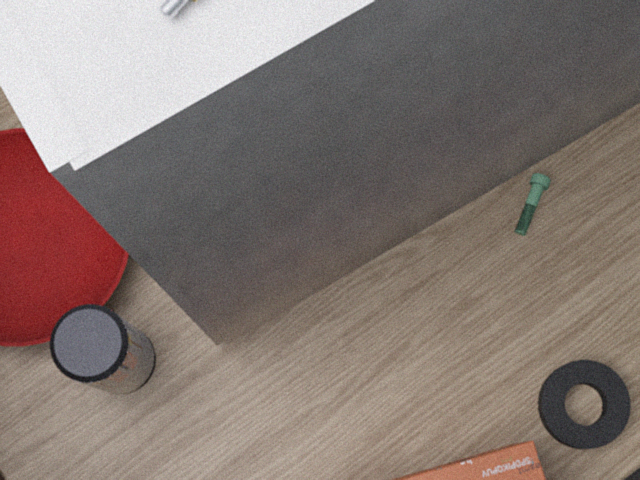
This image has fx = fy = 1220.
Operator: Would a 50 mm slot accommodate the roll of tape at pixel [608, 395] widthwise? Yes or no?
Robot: no
